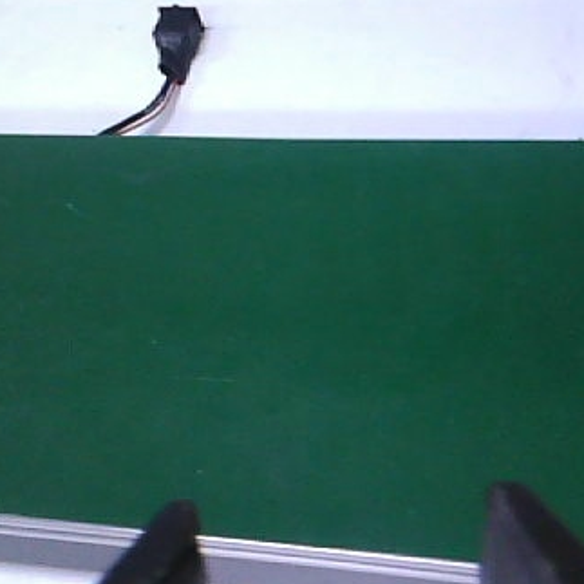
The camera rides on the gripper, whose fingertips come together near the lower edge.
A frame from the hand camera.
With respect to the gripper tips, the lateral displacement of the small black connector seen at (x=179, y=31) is 3.2 inches left.
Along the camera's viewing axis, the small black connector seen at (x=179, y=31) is 17.5 inches out.
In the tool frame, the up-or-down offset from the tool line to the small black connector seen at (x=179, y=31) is 1.9 inches up.
